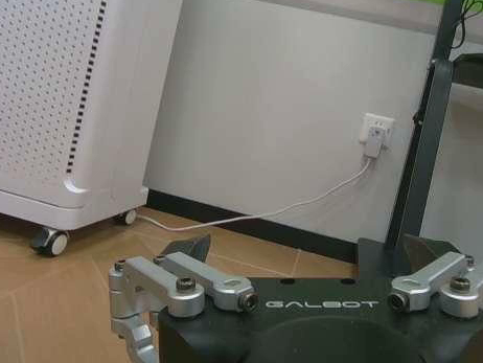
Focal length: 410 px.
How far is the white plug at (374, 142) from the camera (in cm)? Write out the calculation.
Actual size: about 9.1 cm
Endpoints: (371, 157), (378, 126)
Apparent size = sqrt((378 - 371)^2 + (157 - 126)^2) = 32 px
Distance = focal length * actual size / apparent size = 410 * 9.1 / 32 = 116.6 cm
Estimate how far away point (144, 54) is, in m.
0.891
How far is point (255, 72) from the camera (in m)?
1.216
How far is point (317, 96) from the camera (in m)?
1.196
